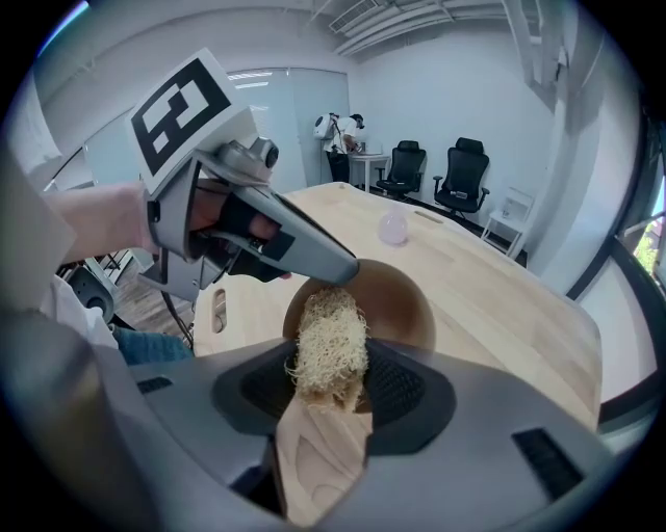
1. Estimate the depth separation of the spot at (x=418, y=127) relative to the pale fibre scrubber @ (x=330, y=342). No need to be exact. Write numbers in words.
Sixty-two inches.
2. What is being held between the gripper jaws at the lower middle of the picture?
It is a pale, stringy, fibrous block that looks like a loofah scrubber.
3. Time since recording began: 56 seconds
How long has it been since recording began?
It has been 56 seconds since recording began.
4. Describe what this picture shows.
A wide-angle view of a white-walled room shows hand-held grippers working over a light wooden table, with a round brown container, office furniture and a person in the background.
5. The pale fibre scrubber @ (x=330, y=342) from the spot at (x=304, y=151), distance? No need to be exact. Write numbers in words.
One hundred nineteen inches.
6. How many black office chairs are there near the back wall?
There are two black office chairs near the back wall.
